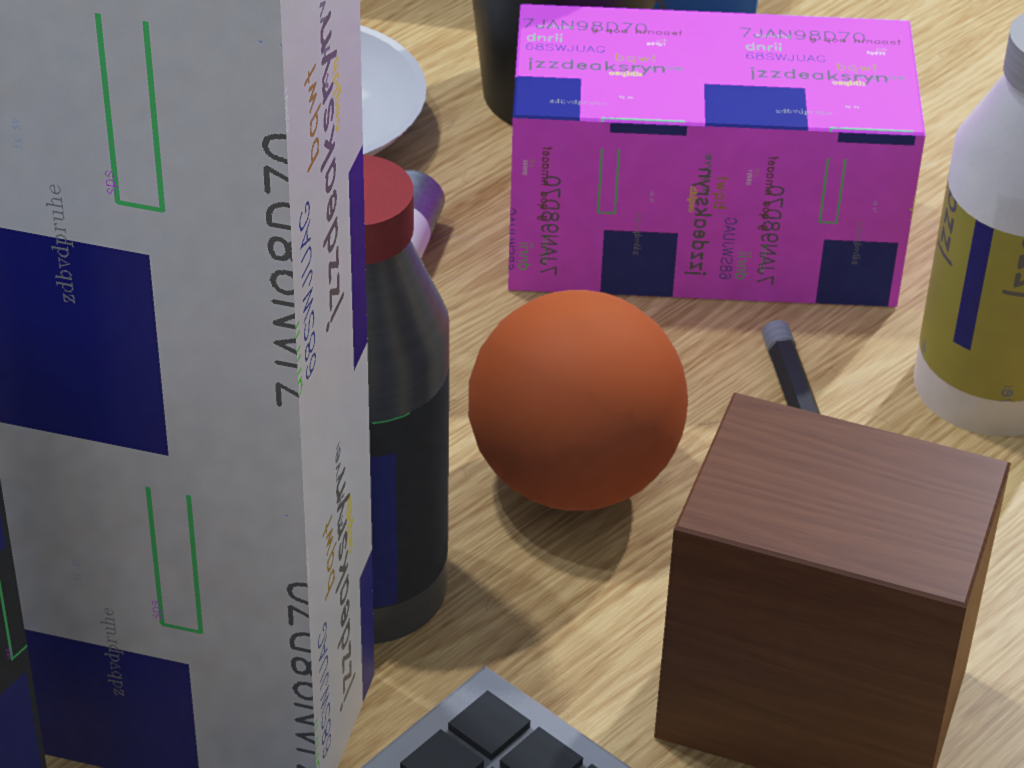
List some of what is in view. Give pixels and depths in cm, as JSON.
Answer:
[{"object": "box", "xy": [713, 155], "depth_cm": 80.3}]

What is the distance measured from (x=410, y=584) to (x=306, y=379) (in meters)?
0.150

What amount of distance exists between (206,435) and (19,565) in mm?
81

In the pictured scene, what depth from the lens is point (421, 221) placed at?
0.844 meters

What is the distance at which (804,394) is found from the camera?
797 mm

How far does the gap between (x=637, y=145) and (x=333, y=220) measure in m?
0.243

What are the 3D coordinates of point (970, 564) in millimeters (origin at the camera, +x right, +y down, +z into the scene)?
(117, 46, 637)

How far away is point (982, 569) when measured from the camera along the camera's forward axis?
66.0cm

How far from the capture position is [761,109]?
2.629 feet

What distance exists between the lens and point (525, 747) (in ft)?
2.220

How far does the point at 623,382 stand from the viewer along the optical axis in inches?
28.55

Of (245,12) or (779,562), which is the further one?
(779,562)

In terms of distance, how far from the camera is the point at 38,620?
25.71 inches

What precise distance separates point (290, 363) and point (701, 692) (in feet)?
0.580

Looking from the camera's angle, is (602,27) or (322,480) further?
(602,27)

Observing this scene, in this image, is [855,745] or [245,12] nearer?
[245,12]

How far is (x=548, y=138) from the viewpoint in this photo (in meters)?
0.801

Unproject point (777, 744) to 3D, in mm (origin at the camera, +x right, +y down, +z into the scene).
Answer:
(73, 99, 685)
